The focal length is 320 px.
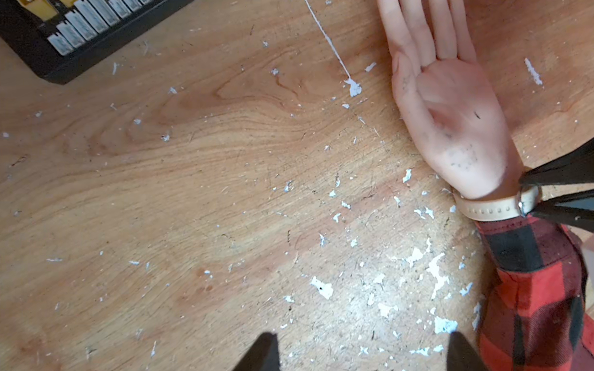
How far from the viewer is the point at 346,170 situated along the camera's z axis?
0.24 meters

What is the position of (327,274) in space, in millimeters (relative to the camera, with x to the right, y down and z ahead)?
(25, 61, 242)

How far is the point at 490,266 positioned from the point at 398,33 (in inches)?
7.83

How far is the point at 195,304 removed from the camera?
23.2 cm

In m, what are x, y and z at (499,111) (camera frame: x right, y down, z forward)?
(0.152, -0.052, 0.215)

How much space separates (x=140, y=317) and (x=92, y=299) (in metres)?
0.03

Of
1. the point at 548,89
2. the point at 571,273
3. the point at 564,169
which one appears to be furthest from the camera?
the point at 548,89

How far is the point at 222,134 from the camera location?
226 millimetres

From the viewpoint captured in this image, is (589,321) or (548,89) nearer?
(589,321)

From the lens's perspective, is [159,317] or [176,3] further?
[159,317]

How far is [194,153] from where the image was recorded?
225 millimetres

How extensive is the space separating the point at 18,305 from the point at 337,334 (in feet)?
0.62

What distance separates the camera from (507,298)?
0.757ft

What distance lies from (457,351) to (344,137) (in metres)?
0.17

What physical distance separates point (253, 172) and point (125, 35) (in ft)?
0.34

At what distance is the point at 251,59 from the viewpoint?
225 millimetres

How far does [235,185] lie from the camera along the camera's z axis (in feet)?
0.75

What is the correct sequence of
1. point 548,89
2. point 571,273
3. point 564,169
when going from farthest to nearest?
point 548,89 > point 571,273 > point 564,169

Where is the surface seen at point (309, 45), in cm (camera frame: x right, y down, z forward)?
(1.0, -9.4, 22.9)

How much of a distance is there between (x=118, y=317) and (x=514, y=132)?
32.2 centimetres

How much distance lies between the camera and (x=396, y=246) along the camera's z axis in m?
0.25

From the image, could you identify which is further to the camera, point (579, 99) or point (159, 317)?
point (579, 99)

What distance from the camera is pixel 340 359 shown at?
24.7cm
